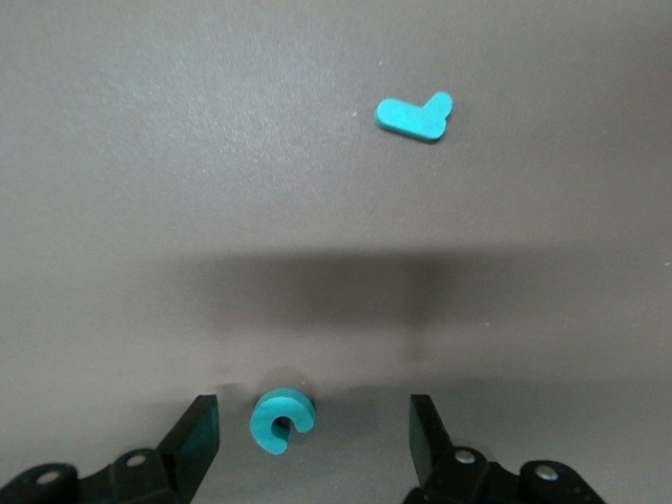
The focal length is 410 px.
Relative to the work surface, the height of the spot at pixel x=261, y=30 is 0.0 cm.
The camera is 15.7 cm above the work surface.
